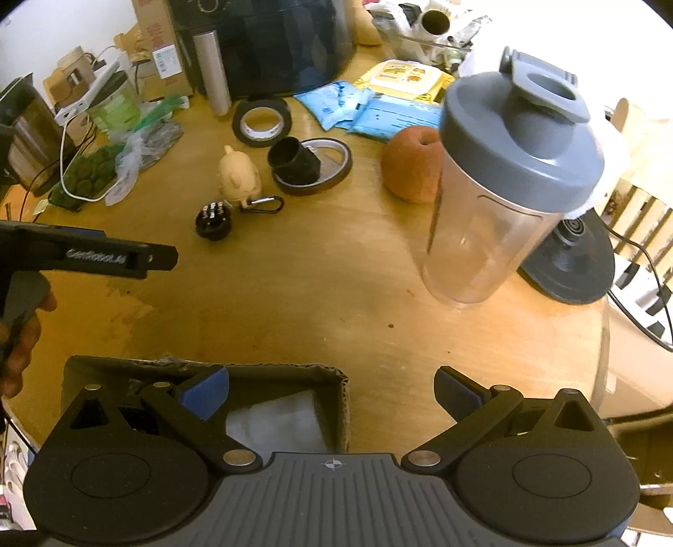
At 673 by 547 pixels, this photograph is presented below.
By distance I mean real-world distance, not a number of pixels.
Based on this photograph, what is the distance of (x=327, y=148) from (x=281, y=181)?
7.4cm

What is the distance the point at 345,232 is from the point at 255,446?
0.693 ft

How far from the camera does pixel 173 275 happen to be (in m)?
0.309

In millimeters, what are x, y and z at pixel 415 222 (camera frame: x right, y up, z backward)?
(83, 70, -305)

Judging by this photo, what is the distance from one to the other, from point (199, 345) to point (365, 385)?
15.6cm

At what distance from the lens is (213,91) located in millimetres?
346

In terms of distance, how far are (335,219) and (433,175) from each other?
10.7 cm

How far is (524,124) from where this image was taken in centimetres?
9.5

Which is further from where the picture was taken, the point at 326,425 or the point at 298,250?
the point at 298,250

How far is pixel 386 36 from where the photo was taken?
356mm

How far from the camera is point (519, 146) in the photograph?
0.104 metres

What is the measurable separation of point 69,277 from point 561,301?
602 millimetres

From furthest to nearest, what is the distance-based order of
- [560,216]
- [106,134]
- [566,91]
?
[106,134] > [560,216] > [566,91]

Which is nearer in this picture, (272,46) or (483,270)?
(483,270)

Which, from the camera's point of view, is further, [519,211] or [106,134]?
[106,134]

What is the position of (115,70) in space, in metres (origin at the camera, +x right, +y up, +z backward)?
(-0.413, 0.423, -0.377)

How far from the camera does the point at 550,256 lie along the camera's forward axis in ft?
0.845

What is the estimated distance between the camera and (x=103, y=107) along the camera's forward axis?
1.197ft

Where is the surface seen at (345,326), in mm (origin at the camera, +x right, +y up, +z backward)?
(11, -29, -269)

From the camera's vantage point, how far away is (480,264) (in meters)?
0.193

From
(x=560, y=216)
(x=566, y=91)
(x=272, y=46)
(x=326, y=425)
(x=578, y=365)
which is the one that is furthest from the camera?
(x=272, y=46)

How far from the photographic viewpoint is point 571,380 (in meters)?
0.223

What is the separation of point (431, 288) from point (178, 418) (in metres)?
0.237
